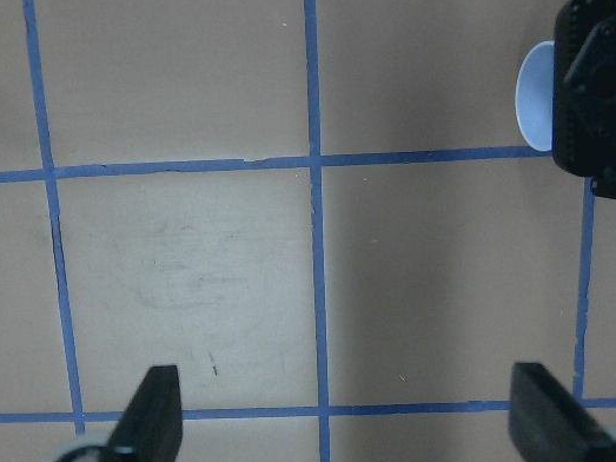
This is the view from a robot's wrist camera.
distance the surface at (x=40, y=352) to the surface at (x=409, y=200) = 14.7 in
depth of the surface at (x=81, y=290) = 20.0 in
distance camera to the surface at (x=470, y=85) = 18.5 in
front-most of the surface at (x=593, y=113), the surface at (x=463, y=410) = The surface at (x=593, y=113)
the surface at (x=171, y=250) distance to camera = 19.7 in
